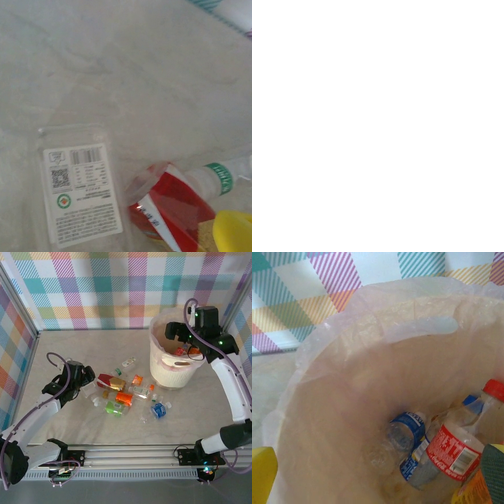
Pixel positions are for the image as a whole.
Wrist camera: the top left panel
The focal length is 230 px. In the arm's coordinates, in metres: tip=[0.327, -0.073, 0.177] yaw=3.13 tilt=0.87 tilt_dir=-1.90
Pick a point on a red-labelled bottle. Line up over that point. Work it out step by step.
Red-labelled bottle: at (176, 214)
Going straight down, the gripper lands at: (57, 222)
Gap right in the image ~ 0.109 m
Gap up in the image ~ 0.005 m
Image right, in the arm's axes = (cos(yaw), sin(yaw)) = (cos(3.13), sin(3.13)) = (-1.000, 0.012)
Image up, in the arm's axes = (-sin(yaw), cos(yaw)) = (-0.012, -1.000)
Move = gap right * image right + gap up * image up = 0.109 * (-1.000, 0.012) + 0.005 * (-0.012, -1.000) = (-0.109, -0.004) m
New position = tip + move = (0.327, -0.073) + (-0.109, -0.004) = (0.218, -0.077) m
Distance to move = sqrt((-0.109)**2 + (-0.004)**2) = 0.109 m
Already lined up (within 0.02 m)? 0.109 >= 0.02, so no
